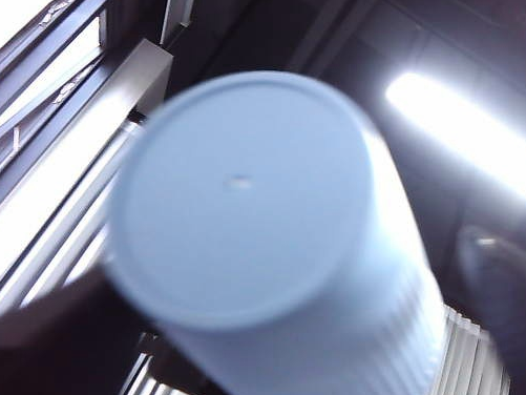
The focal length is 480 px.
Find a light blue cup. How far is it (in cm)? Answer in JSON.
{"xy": [266, 242], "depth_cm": 8.2}
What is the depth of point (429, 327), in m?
0.11
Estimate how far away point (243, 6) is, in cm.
366.5
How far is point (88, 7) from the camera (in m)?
2.57
